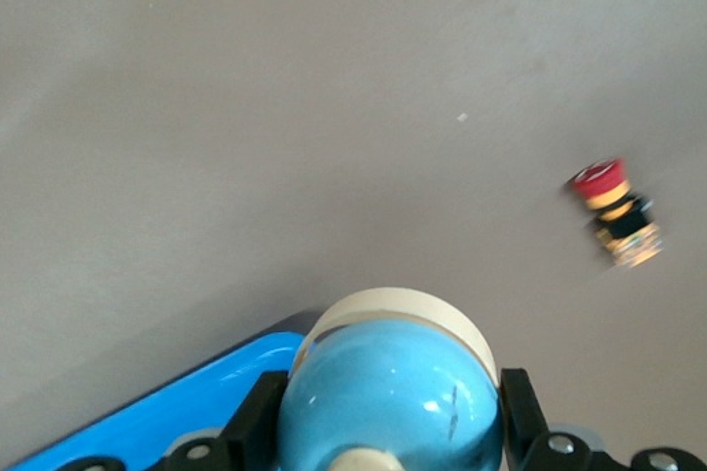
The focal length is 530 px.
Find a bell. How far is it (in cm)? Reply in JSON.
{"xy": [391, 409], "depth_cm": 11.9}
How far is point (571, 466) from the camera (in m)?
0.105
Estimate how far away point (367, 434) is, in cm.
11.8
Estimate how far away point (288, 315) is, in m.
0.429
